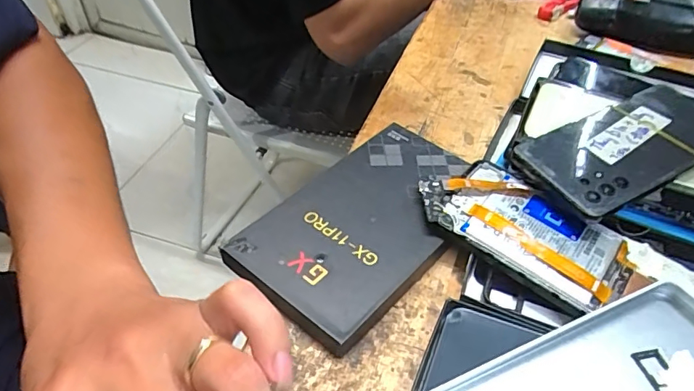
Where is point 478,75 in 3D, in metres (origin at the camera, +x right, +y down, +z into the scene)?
(0.121, -0.110, 0.467)

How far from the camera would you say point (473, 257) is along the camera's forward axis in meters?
0.294

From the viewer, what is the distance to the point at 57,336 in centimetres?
20.5

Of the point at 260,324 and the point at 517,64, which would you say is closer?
the point at 260,324

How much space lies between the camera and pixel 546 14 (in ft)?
1.789

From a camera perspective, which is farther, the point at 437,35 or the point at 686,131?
the point at 437,35

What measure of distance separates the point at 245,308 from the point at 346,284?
9.8 centimetres

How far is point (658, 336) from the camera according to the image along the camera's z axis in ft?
0.825

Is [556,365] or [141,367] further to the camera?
[556,365]

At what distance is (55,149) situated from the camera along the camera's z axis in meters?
0.296

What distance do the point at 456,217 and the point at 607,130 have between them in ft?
0.415

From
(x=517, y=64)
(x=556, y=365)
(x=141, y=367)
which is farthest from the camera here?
(x=517, y=64)

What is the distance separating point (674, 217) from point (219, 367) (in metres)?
0.308

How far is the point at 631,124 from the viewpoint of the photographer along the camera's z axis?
0.342 metres

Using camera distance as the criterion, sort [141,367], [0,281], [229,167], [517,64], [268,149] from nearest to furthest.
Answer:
[141,367] < [0,281] < [517,64] < [268,149] < [229,167]

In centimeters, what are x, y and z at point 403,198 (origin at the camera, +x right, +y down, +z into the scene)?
(3.8, 0.2, 32.9)

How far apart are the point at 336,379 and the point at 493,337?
0.085 meters

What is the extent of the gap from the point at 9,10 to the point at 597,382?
0.403m

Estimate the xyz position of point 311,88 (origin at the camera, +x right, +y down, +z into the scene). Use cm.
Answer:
(-5.1, -15.7, 75.0)

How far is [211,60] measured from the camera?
2.605ft

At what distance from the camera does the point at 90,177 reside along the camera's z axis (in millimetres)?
296

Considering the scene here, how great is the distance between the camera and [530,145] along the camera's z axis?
32.7 cm

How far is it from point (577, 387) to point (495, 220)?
107mm
